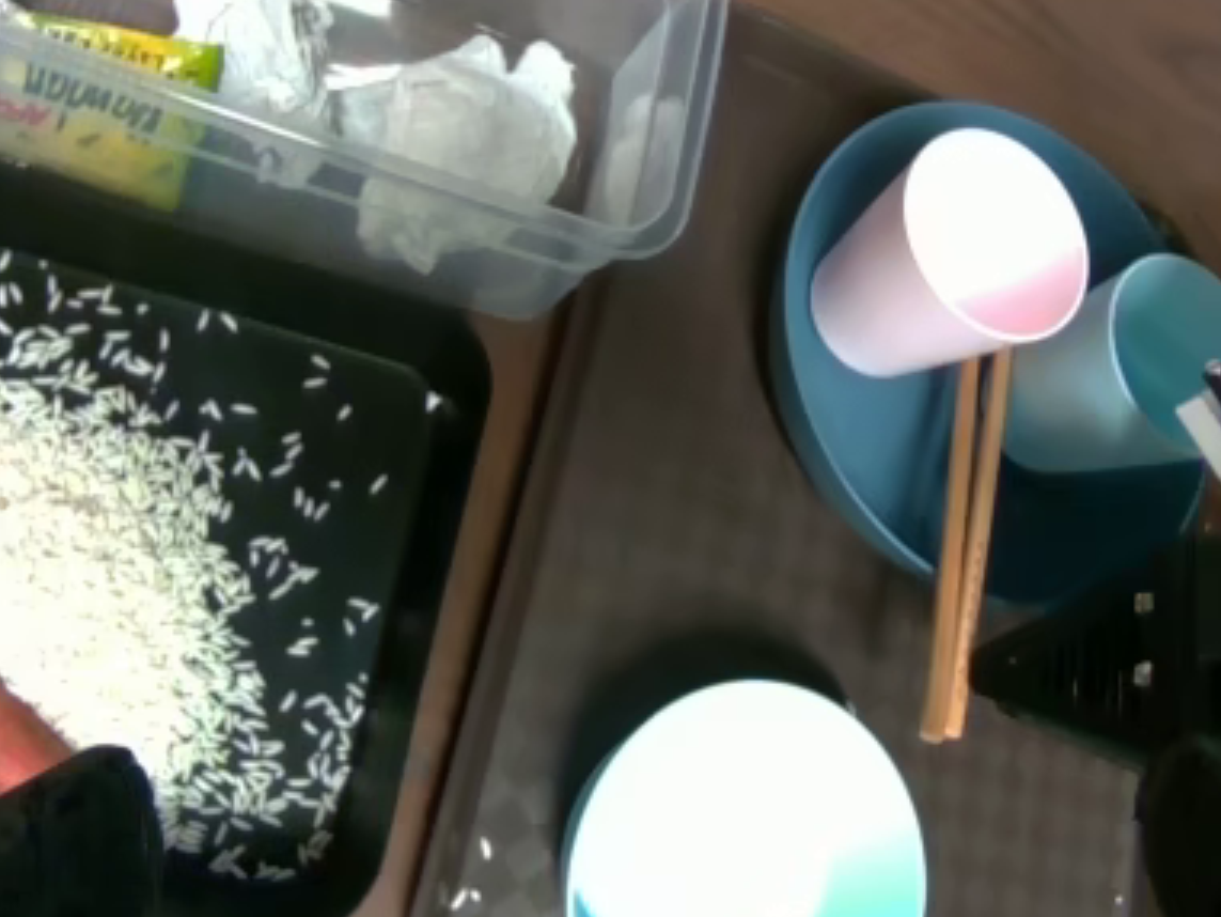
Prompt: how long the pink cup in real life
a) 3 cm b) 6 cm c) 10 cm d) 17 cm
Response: c)

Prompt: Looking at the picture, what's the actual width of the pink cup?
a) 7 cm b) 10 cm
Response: a)

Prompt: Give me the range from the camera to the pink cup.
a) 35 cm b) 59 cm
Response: a)

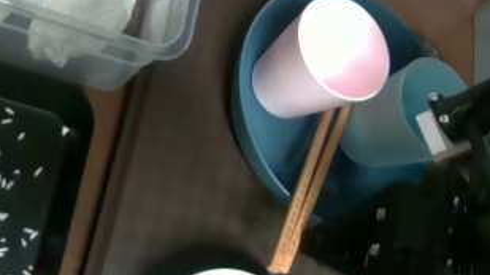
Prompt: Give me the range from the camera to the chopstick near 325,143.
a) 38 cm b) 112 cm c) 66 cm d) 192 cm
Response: a)

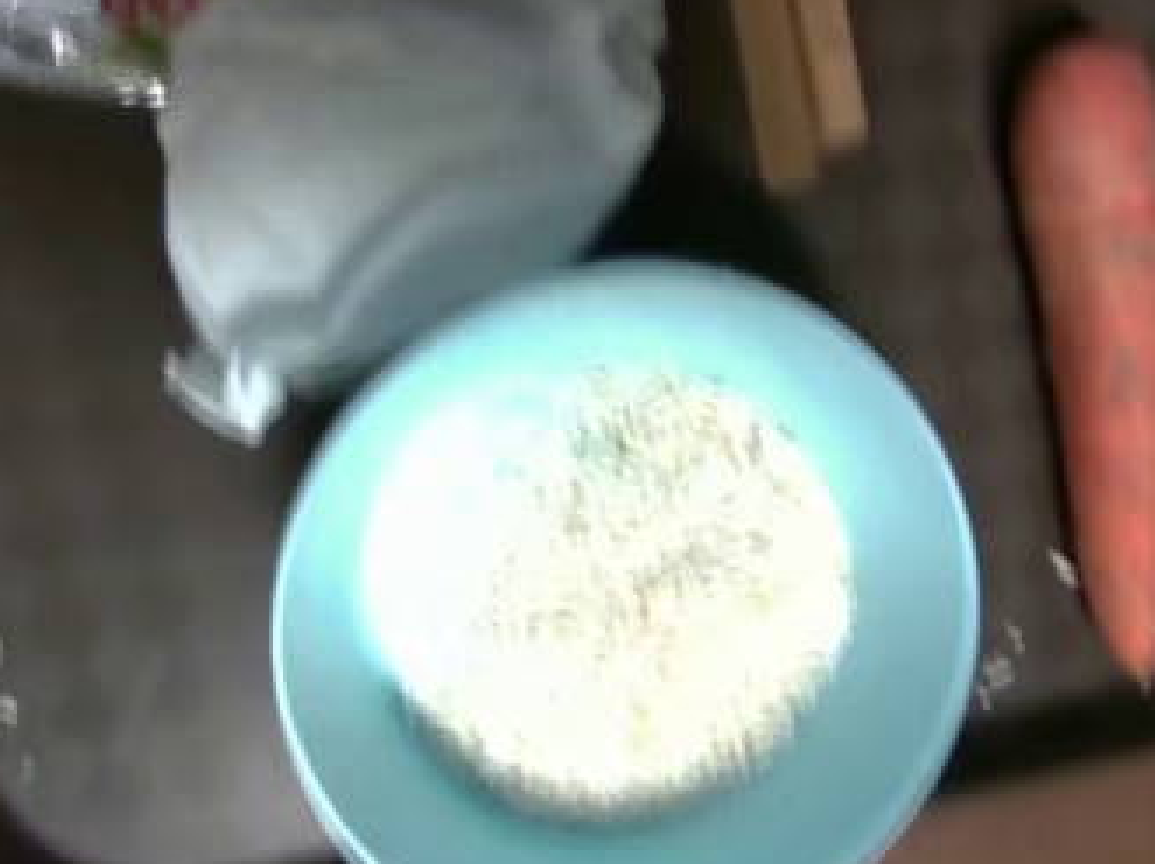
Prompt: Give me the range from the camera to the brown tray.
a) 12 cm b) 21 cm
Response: b)

